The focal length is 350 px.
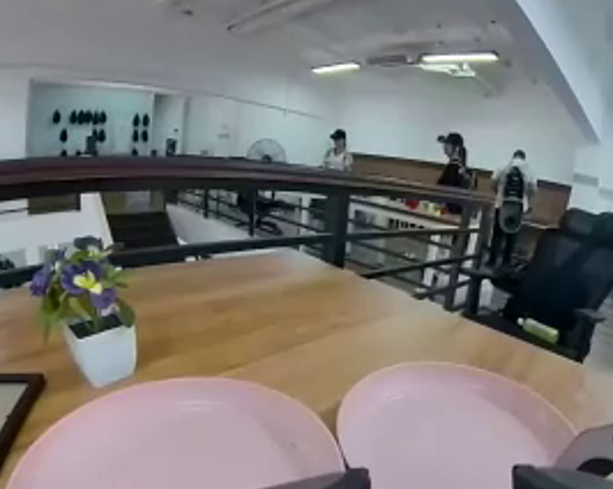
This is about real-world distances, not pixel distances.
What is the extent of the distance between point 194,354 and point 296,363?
0.132 meters

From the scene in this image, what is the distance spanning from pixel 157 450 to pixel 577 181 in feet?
16.528

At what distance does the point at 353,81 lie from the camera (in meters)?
6.076

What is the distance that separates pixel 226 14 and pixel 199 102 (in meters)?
1.324

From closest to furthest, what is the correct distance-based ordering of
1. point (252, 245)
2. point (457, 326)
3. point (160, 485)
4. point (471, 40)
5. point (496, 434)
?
point (160, 485), point (496, 434), point (457, 326), point (252, 245), point (471, 40)

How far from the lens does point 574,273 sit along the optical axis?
130.0cm

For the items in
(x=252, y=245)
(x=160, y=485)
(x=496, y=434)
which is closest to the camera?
(x=160, y=485)

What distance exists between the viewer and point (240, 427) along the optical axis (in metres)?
0.303

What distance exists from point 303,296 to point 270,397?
1.207 ft

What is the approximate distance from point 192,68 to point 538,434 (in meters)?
6.008

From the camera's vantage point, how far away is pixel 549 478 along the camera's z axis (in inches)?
2.31

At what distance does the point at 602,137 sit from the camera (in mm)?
3379

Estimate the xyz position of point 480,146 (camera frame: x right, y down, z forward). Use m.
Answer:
(2.450, -1.543, 4.683)

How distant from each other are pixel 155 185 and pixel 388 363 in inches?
27.01

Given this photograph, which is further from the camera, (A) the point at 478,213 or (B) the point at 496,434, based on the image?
(A) the point at 478,213

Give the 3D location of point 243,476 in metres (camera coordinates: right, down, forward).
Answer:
(-0.063, 0.181, 0.255)

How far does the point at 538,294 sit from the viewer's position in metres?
1.436

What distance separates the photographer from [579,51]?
220.1cm

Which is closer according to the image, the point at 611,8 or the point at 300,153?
the point at 611,8

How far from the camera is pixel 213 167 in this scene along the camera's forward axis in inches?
36.64

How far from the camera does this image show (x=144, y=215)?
16.722 feet

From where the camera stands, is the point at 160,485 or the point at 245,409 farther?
the point at 245,409

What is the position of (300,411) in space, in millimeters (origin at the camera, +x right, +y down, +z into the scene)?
(-11, 144, 290)
